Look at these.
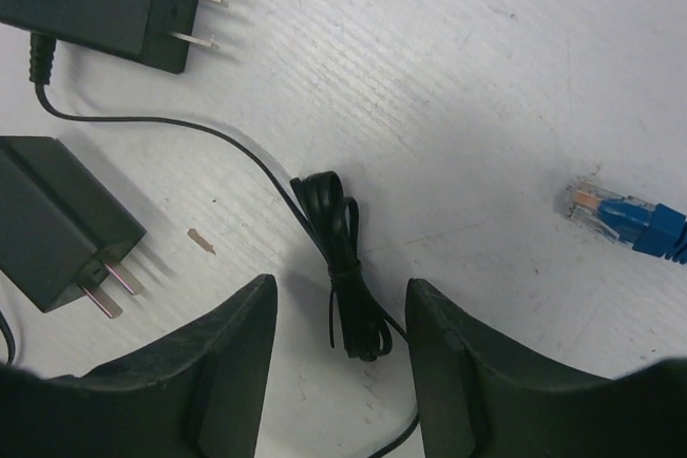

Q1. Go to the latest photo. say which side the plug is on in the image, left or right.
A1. left

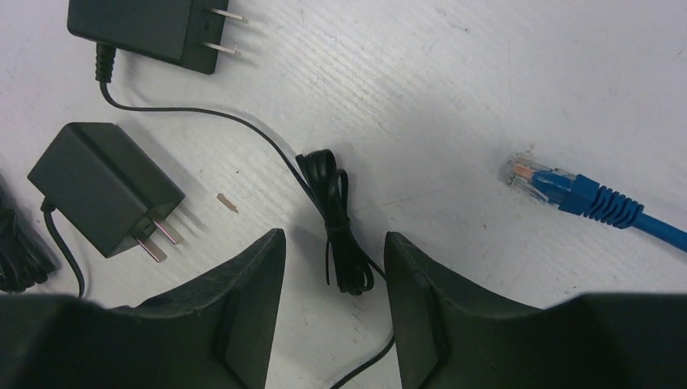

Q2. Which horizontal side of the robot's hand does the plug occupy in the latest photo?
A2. left

